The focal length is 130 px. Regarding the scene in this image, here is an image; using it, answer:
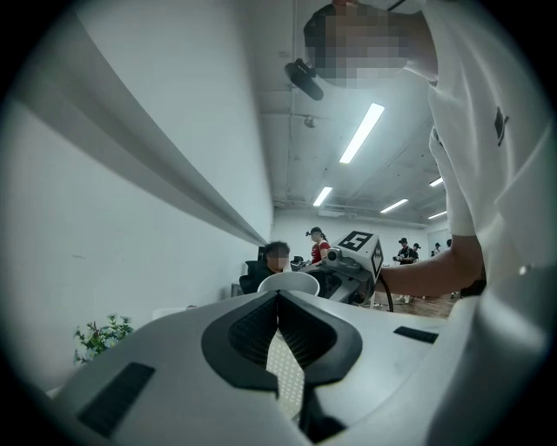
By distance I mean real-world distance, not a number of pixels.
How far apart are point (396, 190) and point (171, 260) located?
20.170ft

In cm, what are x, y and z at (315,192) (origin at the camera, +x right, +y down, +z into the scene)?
(137.0, -115.6, 465.8)

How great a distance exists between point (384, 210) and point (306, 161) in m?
3.611

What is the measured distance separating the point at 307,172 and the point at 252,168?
7.798ft

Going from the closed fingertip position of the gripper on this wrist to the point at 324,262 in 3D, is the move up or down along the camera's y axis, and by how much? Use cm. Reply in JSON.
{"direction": "down", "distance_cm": 2.6}

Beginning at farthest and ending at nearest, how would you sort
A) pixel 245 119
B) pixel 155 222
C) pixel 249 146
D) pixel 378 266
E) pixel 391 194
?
pixel 391 194 → pixel 249 146 → pixel 245 119 → pixel 155 222 → pixel 378 266

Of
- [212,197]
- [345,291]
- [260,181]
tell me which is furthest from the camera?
[260,181]

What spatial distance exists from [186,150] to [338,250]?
0.666 meters

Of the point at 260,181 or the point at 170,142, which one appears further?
the point at 260,181

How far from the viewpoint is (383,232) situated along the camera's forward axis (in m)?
5.097

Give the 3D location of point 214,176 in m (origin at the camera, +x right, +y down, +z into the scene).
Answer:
(-0.388, -0.288, 0.733)

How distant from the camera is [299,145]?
103.49 inches

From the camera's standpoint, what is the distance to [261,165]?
2.238 meters

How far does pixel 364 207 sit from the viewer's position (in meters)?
4.840

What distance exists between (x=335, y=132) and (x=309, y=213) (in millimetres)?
3611

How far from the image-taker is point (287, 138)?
2.387m

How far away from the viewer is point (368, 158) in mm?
2736

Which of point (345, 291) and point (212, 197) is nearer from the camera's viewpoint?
point (345, 291)

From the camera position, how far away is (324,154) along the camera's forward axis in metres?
2.839

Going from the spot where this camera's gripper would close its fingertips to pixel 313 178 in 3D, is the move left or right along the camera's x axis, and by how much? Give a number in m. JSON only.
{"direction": "right", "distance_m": 1.082}

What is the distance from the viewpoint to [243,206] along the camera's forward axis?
54.15 inches

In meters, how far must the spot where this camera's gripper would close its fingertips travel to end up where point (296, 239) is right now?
5.197

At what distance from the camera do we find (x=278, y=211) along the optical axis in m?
5.594

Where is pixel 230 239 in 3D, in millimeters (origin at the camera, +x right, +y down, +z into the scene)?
(-558, 182, 1477)

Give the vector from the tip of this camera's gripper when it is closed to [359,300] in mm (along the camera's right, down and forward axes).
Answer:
(135, 81, 80)

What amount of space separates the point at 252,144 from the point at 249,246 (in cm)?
170.0

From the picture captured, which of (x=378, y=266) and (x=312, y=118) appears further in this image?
(x=312, y=118)
